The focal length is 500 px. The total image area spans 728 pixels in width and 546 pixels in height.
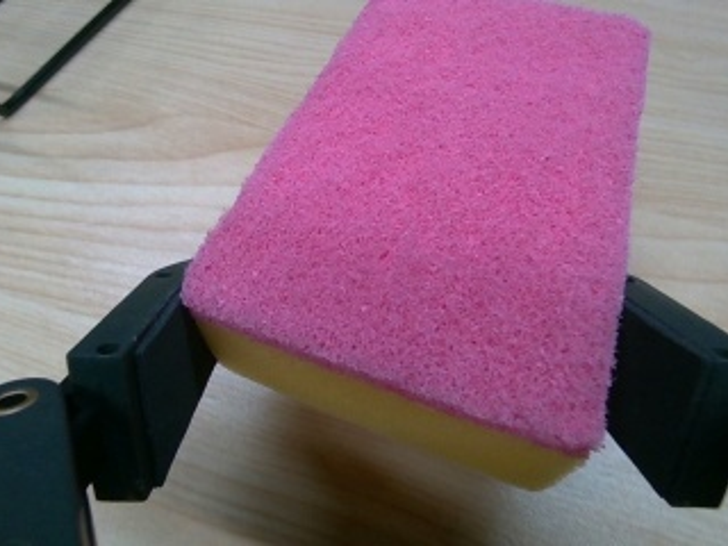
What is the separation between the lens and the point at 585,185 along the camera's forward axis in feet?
0.28

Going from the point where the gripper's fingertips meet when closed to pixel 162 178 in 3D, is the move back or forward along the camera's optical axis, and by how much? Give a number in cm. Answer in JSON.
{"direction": "forward", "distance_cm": 5.2}

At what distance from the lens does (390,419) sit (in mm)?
75

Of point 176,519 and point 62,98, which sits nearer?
point 176,519

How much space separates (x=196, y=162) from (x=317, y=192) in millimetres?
101

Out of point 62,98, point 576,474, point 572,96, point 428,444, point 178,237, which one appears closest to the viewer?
point 428,444

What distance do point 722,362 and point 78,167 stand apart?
18.3 centimetres

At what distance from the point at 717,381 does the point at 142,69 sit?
0.21 m

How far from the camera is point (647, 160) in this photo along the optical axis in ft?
0.58

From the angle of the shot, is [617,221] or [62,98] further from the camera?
[62,98]

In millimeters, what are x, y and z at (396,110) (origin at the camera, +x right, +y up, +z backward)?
(6, 31, -95)

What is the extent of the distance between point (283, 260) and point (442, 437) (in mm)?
36

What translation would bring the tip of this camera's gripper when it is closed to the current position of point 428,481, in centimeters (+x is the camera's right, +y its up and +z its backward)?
(1.1, -4.2, -0.3)

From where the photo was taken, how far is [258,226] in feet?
0.27

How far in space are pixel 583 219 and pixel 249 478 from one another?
0.09m

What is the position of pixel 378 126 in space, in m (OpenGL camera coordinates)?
(0.003, 0.027, -0.092)

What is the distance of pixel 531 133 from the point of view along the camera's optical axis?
0.09 meters

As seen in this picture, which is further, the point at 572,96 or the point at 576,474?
the point at 576,474

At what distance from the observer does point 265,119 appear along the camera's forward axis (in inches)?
7.17

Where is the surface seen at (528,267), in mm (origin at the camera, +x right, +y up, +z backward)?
(25, 1, -77)

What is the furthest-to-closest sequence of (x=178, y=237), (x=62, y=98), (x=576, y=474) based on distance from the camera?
(x=62, y=98) > (x=178, y=237) > (x=576, y=474)

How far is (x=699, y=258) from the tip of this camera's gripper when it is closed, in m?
0.11

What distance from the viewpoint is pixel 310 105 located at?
3.78 inches

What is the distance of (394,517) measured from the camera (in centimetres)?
11.0

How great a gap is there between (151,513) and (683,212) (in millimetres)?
178

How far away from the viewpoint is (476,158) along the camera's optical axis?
0.09m

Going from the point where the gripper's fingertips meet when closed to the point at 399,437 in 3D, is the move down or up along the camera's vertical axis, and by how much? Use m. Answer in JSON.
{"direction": "down", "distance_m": 0.019}
